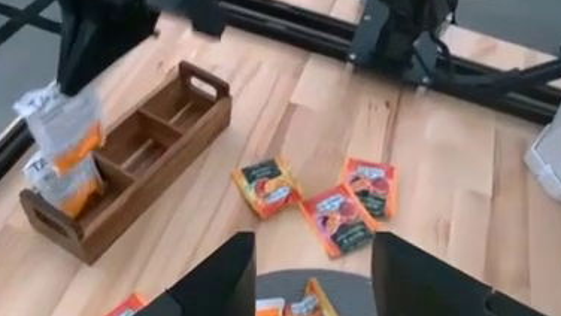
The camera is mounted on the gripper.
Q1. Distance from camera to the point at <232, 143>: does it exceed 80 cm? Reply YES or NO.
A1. NO.

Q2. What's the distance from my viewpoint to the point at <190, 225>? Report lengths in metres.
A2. 0.506 m.

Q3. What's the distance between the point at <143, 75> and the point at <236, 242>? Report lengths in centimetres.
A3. 58.3 cm.

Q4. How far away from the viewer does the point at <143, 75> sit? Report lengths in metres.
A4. 0.642 m.

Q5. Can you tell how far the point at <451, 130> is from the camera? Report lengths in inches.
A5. 26.0 in.

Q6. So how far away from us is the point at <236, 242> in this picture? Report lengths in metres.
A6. 0.100 m.

